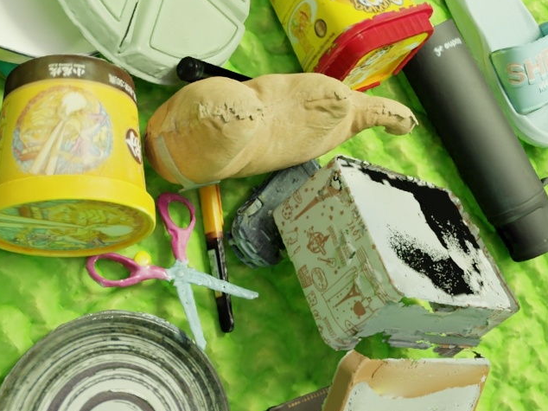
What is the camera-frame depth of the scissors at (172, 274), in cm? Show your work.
Opposite edges: (162, 193), (253, 298)
True size across the line of sight ≈ 10.8 cm
Apparent size = √((253 - 162)² + (298 - 193)²) = 139 px
Focal length ≈ 790 px
Distance from the camera = focal length · true size / apparent size = 790 · 10.8 / 139 = 61.4 cm
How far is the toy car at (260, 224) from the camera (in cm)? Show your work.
Opposite edges: (297, 165), (254, 268)
True size across the line of sight ≈ 9.5 cm
Apparent size = √((297 - 254)² + (268 - 165)²) = 112 px
Distance from the camera = focal length · true size / apparent size = 790 · 9.5 / 112 = 67.0 cm
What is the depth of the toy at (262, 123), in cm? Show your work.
Opposite edges: (150, 163), (410, 109)
True size across the line of sight ≈ 21.2 cm
Apparent size = √((410 - 150)² + (163 - 109)²) = 266 px
Distance from the camera = focal length · true size / apparent size = 790 · 21.2 / 266 = 63.0 cm
